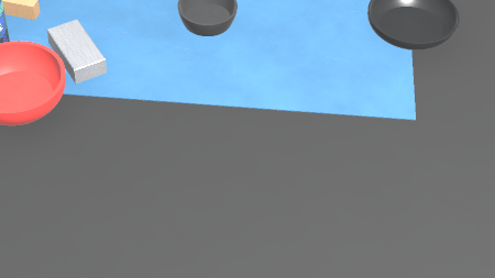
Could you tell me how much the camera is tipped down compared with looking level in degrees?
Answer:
47°
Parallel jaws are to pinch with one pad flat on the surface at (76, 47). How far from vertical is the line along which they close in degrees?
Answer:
0°
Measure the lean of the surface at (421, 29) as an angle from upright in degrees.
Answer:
90°
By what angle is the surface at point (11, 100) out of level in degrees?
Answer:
0°
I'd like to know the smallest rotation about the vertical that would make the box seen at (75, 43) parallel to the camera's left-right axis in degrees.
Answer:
60°
